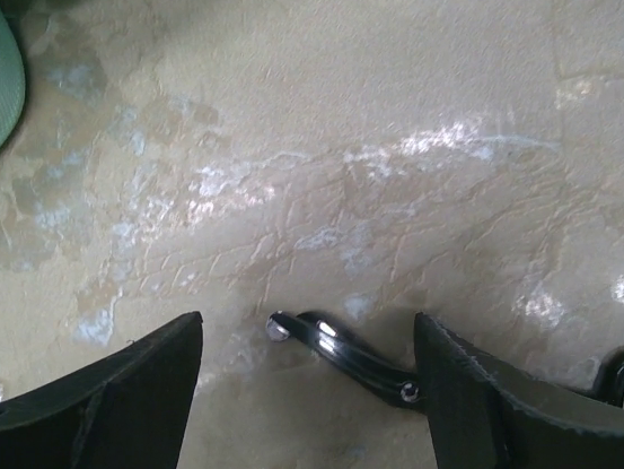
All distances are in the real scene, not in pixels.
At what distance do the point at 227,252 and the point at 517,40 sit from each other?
12.3 centimetres

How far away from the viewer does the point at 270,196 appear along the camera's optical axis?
0.163m

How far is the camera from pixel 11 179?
0.193m

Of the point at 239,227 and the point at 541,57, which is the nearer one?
the point at 541,57

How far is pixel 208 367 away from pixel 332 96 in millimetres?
112

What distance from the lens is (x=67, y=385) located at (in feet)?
0.288

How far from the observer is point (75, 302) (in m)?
0.187

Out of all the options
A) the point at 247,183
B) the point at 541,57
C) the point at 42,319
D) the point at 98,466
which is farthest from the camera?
the point at 42,319

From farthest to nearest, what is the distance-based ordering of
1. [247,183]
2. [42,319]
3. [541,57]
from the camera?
[42,319], [247,183], [541,57]

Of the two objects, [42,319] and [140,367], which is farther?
[42,319]

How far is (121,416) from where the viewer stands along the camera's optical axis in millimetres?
90

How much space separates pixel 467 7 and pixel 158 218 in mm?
134

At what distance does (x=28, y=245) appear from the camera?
19.2 cm

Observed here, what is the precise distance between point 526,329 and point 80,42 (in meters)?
0.200

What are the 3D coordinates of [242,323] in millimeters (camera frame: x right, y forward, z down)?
(-26, 167, 34)

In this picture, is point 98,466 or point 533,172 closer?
point 98,466

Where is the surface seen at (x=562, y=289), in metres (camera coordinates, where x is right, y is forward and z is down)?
(0.081, 0.138, 0.018)

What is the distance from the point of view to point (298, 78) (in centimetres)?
15.8

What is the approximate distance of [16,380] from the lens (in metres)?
0.196

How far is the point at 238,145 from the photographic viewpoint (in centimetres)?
16.5

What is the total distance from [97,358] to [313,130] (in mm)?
129

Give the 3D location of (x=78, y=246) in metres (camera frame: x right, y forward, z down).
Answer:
(-0.097, 0.185, 0.005)

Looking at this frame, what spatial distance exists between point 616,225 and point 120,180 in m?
0.179
